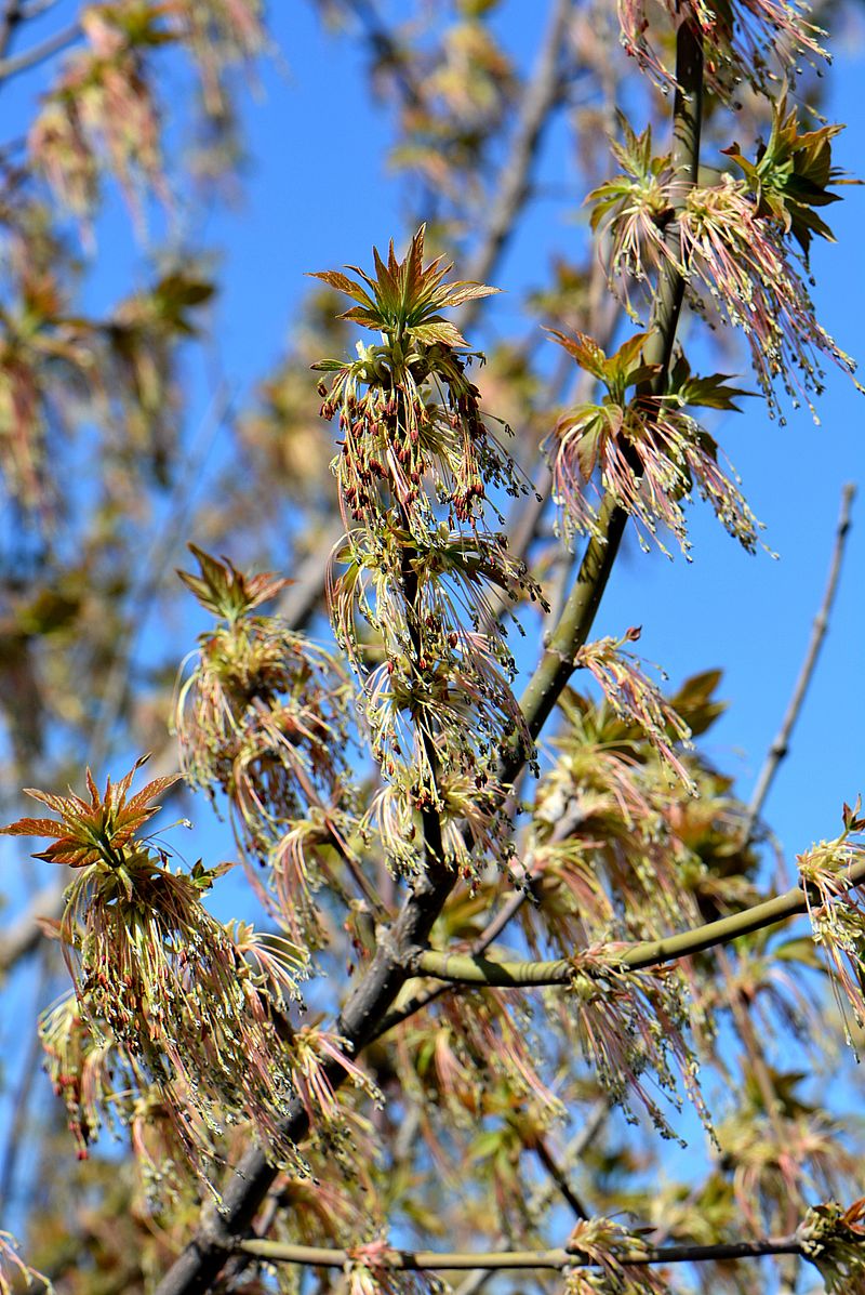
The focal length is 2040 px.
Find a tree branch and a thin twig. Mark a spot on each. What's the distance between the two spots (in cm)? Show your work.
Tree branch: at (523, 1256), depth ~ 59.9 cm
Thin twig: at (559, 1177), depth ~ 72.9 cm
Difference across the image ~ 2.1 cm
Depth difference = 72.9 - 59.9 = 13.0 cm
Total distance = sqrt(difference across the image**2 + depth difference**2) = sqrt(2.1**2 + 13.0**2) = 13.2 cm
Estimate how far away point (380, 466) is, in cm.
53.3
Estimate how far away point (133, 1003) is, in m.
0.549
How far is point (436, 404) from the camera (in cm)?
55.3
